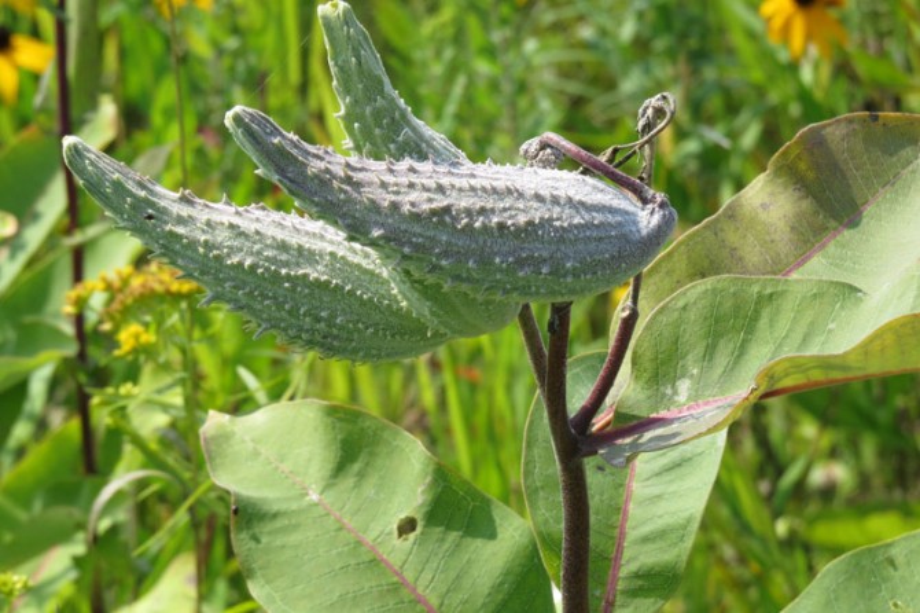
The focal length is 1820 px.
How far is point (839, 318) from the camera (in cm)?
43.9
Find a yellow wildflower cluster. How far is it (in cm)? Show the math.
Position in the image: (129, 301)
Edge pixels: (65, 312), (197, 283)
Size in pixels = √((197 − 65)² + (312 − 283)²) = 135 px
Real size ≈ 4.7 cm
Distance = focal length × real size / size in pixels = 1820 × 4.7 / 135 = 63.4 cm
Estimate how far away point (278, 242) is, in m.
0.40
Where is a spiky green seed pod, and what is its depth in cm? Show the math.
Position in the image: (468, 217)
Edge pixels: (225, 123), (650, 259)
Size in pixels = √((650 − 225)² + (259 − 123)²) = 446 px
Real size ≈ 9.3 cm
Distance = focal length × real size / size in pixels = 1820 × 9.3 / 446 = 38.0 cm
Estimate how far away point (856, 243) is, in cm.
47.4
